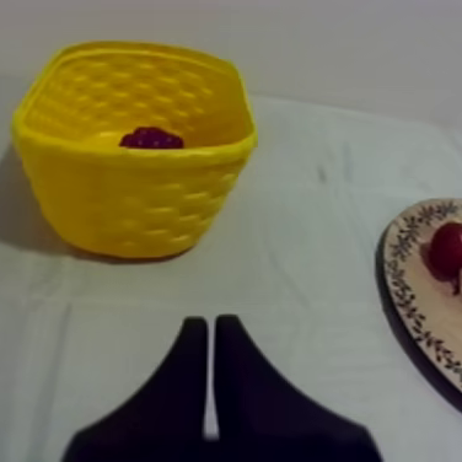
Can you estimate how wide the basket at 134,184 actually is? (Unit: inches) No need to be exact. Roughly 7 in
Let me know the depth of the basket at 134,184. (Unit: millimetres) Roughly 333 mm
